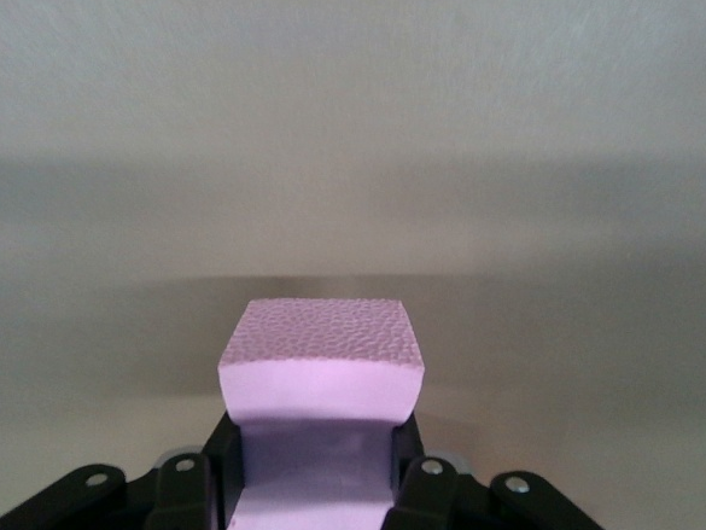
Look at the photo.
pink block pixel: x=321, y=392
